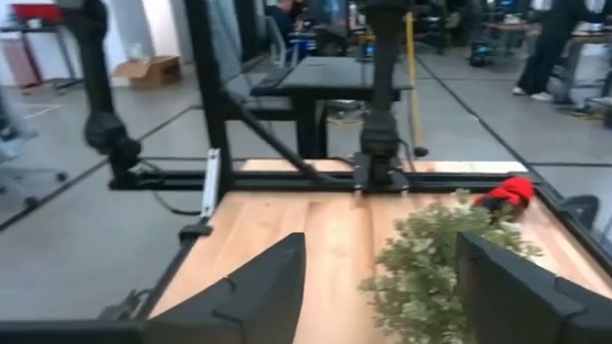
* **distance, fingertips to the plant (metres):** 0.24
